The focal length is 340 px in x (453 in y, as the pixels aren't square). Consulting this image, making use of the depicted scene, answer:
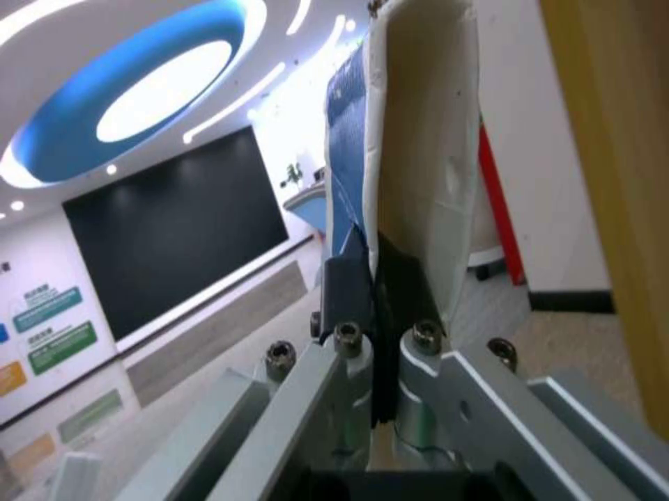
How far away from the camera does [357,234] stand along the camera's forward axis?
0.13 metres

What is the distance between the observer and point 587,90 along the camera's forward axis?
10.08 inches

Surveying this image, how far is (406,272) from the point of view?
11.8cm

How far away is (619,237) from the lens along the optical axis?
0.27 metres

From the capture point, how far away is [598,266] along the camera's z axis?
89.5cm

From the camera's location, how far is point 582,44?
0.25 meters
